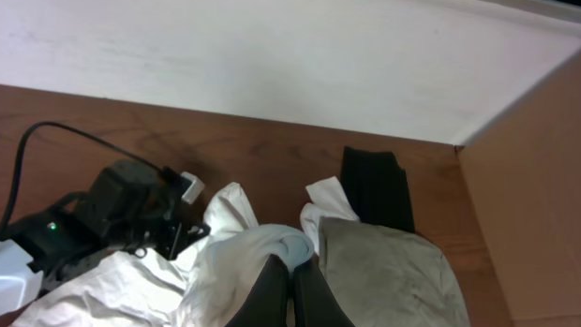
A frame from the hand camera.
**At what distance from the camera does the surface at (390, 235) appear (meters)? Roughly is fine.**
0.59 meters.

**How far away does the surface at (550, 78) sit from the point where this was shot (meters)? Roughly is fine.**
0.60 meters.

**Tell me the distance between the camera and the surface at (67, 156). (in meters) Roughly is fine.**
0.60 meters.

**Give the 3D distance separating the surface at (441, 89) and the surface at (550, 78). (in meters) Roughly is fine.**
0.20 meters.

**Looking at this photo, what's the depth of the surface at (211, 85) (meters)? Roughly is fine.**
0.65 meters.

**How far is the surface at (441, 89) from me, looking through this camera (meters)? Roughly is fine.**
0.66 meters.

